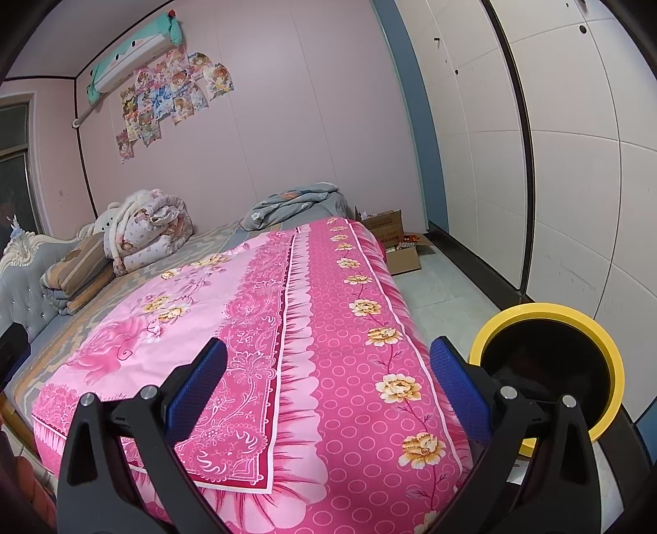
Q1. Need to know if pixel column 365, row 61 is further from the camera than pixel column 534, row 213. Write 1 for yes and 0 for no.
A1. 1

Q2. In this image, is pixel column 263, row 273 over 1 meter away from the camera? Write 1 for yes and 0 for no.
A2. 0

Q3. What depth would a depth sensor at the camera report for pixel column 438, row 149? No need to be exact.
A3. 1.3 meters

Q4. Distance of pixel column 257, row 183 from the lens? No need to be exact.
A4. 1.7 meters

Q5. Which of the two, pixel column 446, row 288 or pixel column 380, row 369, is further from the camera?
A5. Pixel column 446, row 288

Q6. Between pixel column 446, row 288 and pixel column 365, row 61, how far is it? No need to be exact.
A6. 1.6 meters

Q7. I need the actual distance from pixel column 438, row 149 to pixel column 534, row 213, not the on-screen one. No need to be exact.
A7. 0.8 meters

